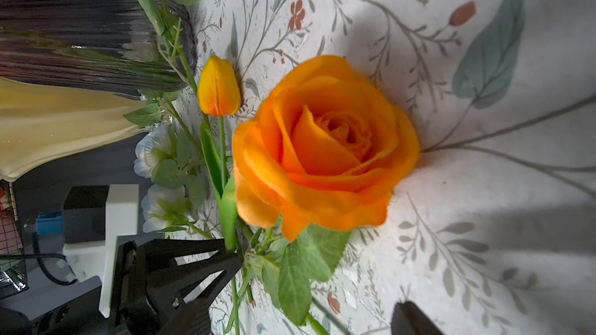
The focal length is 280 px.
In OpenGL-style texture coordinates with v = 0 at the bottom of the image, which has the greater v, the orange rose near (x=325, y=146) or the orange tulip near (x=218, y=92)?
The orange tulip.
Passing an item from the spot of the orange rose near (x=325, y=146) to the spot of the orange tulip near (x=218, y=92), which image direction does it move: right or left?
Left.
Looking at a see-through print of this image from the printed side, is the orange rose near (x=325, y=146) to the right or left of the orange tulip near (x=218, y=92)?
Right.
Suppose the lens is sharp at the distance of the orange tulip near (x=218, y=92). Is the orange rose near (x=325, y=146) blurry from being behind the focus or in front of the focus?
In front of the focus.
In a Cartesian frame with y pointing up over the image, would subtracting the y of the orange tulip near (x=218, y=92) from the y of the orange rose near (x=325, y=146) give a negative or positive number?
Negative.
